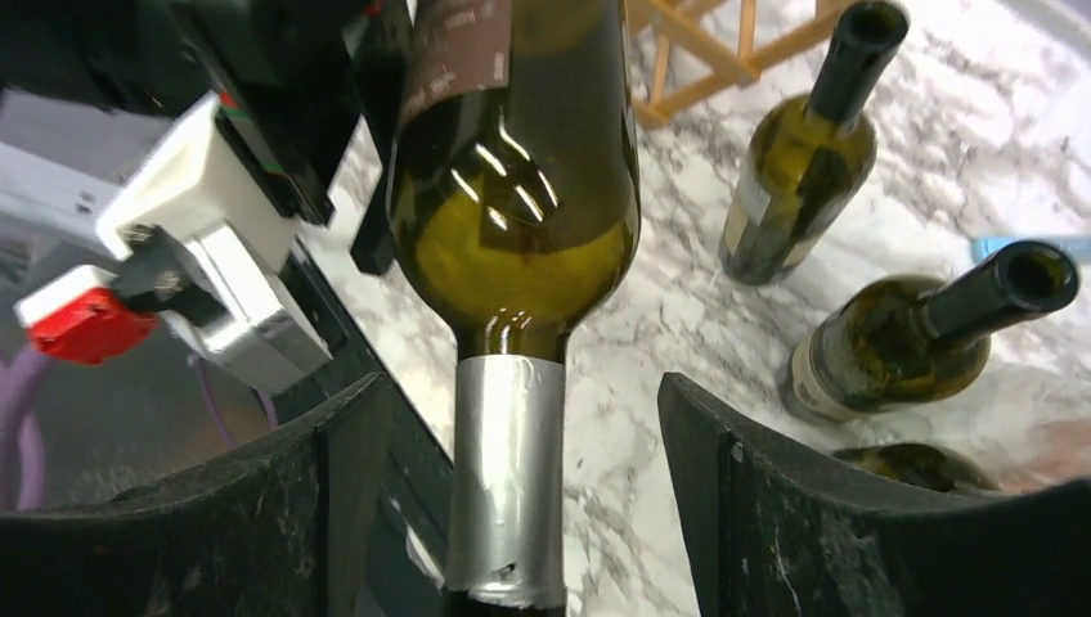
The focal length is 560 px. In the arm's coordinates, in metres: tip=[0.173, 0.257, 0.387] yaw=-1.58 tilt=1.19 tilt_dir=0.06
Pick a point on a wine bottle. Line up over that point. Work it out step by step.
Wine bottle: pixel (896, 352)
Where the gripper would land: (529, 382)
Offset right in the picture ≈ 0.165 m
Offset up in the picture ≈ 0.043 m
Picture right, in the arm's axes = (cos(yaw), sin(yaw)) = (cos(-1.58), sin(-1.58)) = (-0.009, -1.000)
Picture up, in the arm's axes = (-sin(yaw), cos(yaw)) = (1.000, -0.009)
Move = offset right × picture right + offset up × picture up = 0.165 × (-0.009, -1.000) + 0.043 × (1.000, -0.009) = (0.042, -0.165) m
Goal = tip + move = (0.173, 0.257) + (0.042, -0.165) = (0.215, 0.092) m
Length of the move = √(0.042² + (-0.165)²) = 0.170 m
Already lined up (within 0.02 m)? 0.170 ≥ 0.02, so no
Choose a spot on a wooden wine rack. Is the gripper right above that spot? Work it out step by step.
Wooden wine rack: pixel (736, 58)
Where the gripper would land: (529, 382)
Offset right in the picture ≈ 0.123 m
Offset up in the picture ≈ 0.317 m
Picture right, in the arm's axes = (cos(yaw), sin(yaw)) = (cos(-1.58), sin(-1.58)) = (-0.009, -1.000)
Picture up, in the arm's axes = (-sin(yaw), cos(yaw)) = (1.000, -0.009)
Move = offset right × picture right + offset up × picture up = 0.123 × (-0.009, -1.000) + 0.317 × (1.000, -0.009) = (0.316, -0.126) m
Goal = tip + move = (0.173, 0.257) + (0.316, -0.126) = (0.489, 0.131) m
Length of the move = √(0.316² + (-0.126)²) = 0.340 m
Lined up (within 0.02 m)? 0.340 ≥ 0.02, so no
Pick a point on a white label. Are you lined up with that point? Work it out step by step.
White label: pixel (812, 395)
Where the gripper would land: (529, 382)
Offset right in the picture ≈ 0.151 m
Offset up in the picture ≈ 0.039 m, after correcting for the viewing angle (in raw pixels, the point is below the landing spot)
Picture right, in the arm's axes = (cos(yaw), sin(yaw)) = (cos(-1.58), sin(-1.58)) = (-0.009, -1.000)
Picture up, in the arm's axes = (-sin(yaw), cos(yaw)) = (1.000, -0.009)
Move = offset right × picture right + offset up × picture up = 0.151 × (-0.009, -1.000) + 0.039 × (1.000, -0.009) = (0.038, -0.151) m
Goal = tip + move = (0.173, 0.257) + (0.038, -0.151) = (0.211, 0.106) m
Length of the move = √(0.038² + (-0.151)²) = 0.156 m
Lined up (within 0.02 m)? 0.156 ≥ 0.02, so no
